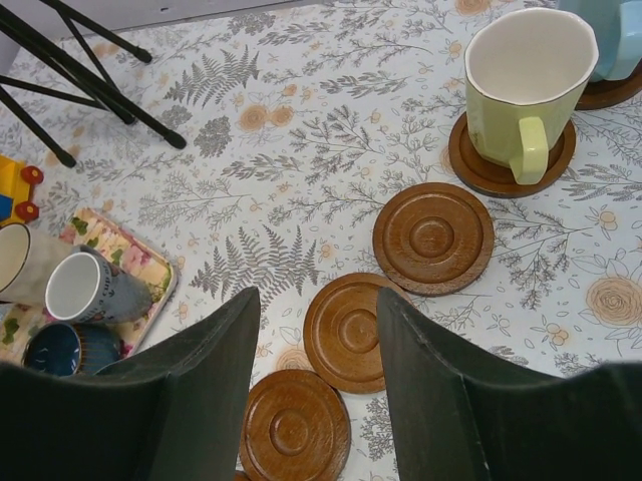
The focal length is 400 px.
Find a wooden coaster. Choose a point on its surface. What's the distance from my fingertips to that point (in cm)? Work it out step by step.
Where the fingertips would meet: pixel (317, 295), depth ≈ 14.9 cm
Wooden coaster: pixel (433, 235), depth ≈ 36.9 cm
Ahead = object depth − fingertip depth = 36.9 − 14.9 = 22.0 cm
Right of the fingertips ≈ 10.7 cm
Down from the fingertips ≈ -2.7 cm
Total distance = √(ahead² + right² + down²) = √(22.0² + 10.7² + (-2.7)²) = 24.6 cm
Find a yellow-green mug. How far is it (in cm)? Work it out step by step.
Pixel: (532, 60)
Edges: (464, 60), (572, 111)
Span in pixels = √((572 − 464)² + (111 − 60)²) = 119 px
Actual span ≈ 8.3 cm
Depth = focal length × actual span ÷ span in pixels = 400 × 8.3 ÷ 119 = 27.9 cm
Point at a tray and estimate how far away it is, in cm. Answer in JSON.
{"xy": [87, 227], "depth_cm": 53.7}
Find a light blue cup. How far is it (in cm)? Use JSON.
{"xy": [614, 19], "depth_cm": 28.3}
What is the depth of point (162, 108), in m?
0.569
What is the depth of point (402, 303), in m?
0.122
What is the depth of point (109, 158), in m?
0.572
